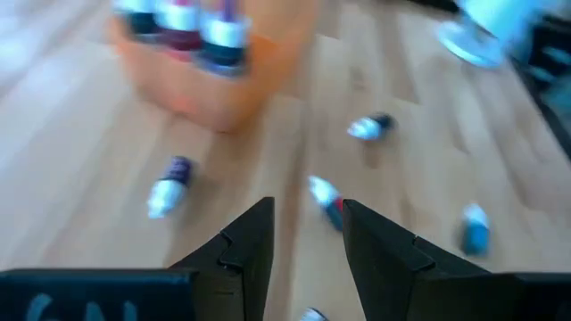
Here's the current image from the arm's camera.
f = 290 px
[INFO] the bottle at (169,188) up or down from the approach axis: down
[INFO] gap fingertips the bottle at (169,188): 0.14 metres
